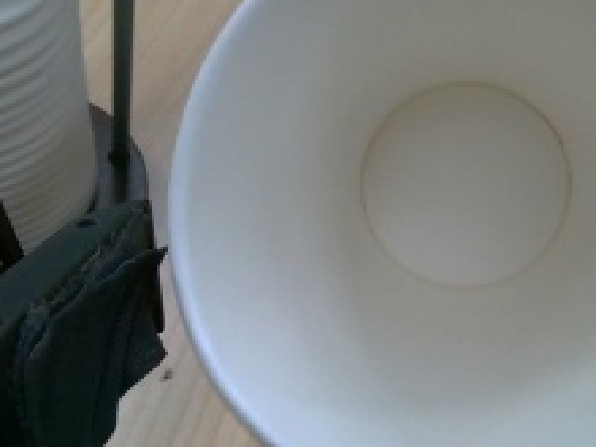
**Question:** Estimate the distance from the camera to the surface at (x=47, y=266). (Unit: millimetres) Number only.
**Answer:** 76

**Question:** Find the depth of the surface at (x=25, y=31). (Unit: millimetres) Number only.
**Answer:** 152

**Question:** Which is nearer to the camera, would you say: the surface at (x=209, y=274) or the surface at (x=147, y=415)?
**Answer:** surface at (x=209, y=274)

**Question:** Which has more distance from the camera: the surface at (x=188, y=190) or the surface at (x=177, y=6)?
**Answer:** surface at (x=177, y=6)

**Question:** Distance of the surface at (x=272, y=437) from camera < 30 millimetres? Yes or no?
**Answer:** no

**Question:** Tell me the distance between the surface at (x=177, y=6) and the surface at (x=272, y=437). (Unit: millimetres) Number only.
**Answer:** 287

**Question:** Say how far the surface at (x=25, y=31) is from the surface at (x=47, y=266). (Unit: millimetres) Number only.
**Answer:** 100

